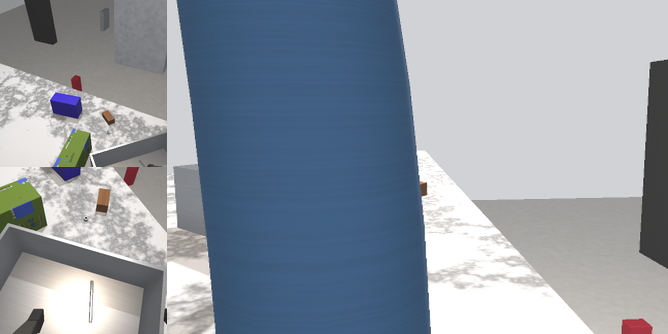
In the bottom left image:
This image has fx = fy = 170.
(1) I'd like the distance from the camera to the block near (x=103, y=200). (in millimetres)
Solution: Approx. 401 millimetres
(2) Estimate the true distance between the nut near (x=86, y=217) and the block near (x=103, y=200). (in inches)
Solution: Approx. 2.2 inches
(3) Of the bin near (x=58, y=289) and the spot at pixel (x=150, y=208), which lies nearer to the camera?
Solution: The bin near (x=58, y=289)
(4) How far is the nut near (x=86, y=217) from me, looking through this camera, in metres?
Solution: Approx. 0.402 metres
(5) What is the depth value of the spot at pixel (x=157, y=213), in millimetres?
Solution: Approx. 1679 millimetres
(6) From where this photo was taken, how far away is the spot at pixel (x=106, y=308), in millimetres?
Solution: Approx. 302 millimetres
